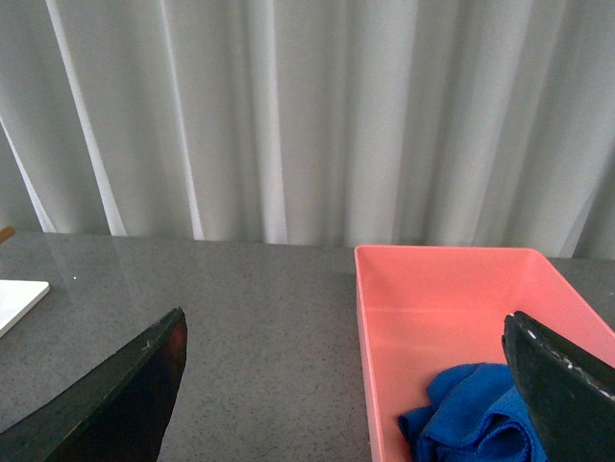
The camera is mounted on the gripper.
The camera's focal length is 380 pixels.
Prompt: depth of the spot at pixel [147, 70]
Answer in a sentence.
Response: The camera is 24.1 inches from the spot at pixel [147, 70].

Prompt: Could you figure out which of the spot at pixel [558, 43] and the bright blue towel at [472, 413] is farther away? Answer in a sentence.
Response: The spot at pixel [558, 43] is more distant.

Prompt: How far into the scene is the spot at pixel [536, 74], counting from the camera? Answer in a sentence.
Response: The spot at pixel [536, 74] sits about 22.0 inches away.

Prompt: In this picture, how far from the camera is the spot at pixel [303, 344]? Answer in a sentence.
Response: The camera is 19.5 inches from the spot at pixel [303, 344].

